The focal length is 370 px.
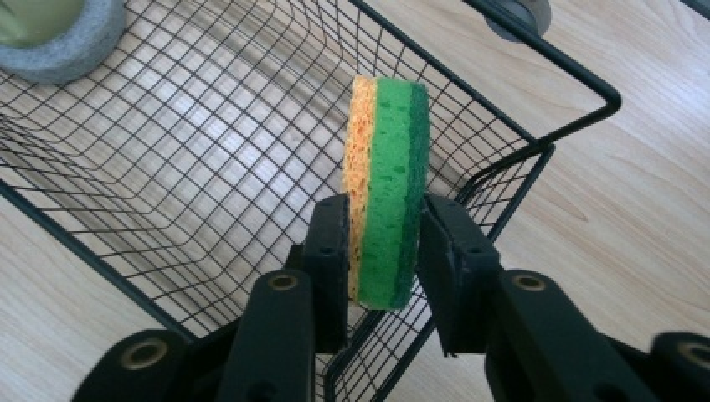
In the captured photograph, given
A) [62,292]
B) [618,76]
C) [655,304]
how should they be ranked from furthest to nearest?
[618,76], [655,304], [62,292]

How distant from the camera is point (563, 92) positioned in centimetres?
23.9

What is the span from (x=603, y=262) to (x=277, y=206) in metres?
0.200

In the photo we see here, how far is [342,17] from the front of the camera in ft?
0.765

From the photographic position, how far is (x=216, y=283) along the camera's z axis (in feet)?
0.661

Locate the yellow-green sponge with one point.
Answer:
(385, 190)

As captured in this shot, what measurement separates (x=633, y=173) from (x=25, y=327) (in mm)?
365

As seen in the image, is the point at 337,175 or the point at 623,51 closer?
the point at 337,175

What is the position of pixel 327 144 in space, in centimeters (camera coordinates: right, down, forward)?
(-1.6, -3.3, 21.8)

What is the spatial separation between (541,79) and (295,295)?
23.9 cm

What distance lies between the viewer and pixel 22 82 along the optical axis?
0.211 meters

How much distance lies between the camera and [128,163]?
8.17 inches

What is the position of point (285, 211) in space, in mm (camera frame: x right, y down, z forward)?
(-40, 7, 210)

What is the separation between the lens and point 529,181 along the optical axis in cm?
14.3

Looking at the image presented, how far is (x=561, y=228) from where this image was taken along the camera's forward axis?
8.75 inches

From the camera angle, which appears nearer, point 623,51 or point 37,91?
point 37,91

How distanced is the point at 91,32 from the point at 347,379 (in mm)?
237

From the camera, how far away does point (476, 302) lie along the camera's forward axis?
0.245ft
